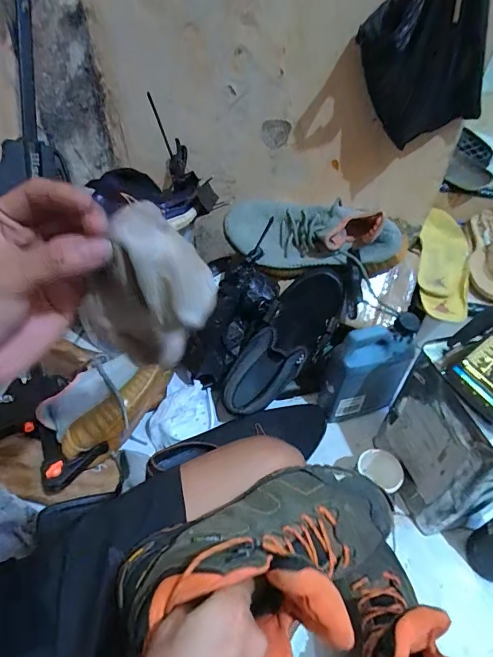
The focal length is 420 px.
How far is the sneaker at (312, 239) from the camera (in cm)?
69.5
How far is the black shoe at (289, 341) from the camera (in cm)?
69.0
